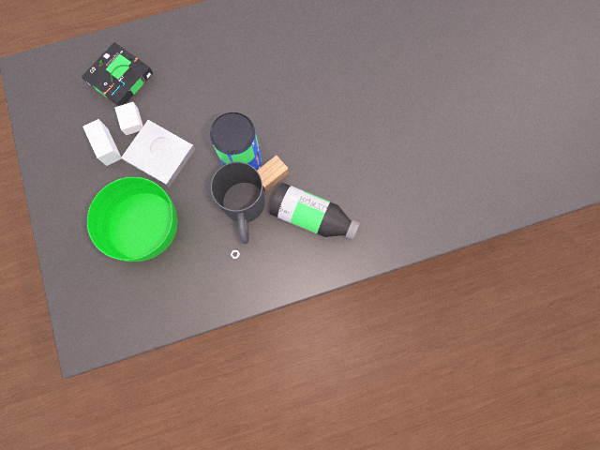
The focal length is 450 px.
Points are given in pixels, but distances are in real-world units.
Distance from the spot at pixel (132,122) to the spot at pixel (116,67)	11.5 cm
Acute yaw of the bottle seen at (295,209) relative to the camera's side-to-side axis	23°
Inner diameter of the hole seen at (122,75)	4.2 cm
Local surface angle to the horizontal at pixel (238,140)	0°
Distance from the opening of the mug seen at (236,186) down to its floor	8.8 cm
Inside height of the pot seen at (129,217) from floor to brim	5.8 cm
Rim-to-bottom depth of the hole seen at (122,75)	0.6 cm
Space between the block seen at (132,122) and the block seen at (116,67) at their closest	0.9 cm
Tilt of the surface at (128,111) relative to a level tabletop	1°
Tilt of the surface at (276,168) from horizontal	0°
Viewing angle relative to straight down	12°
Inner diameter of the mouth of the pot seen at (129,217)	12.8 cm
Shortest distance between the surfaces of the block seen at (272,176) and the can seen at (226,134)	0.5 cm
